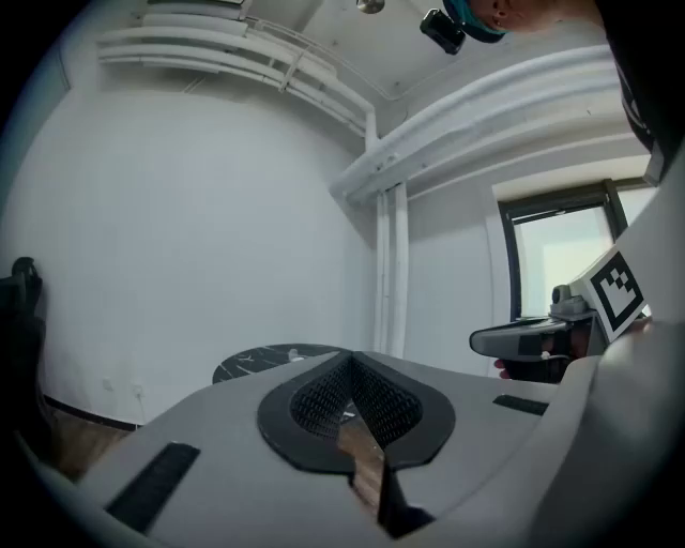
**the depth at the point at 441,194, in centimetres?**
104.5

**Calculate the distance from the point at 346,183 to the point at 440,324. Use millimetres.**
1292

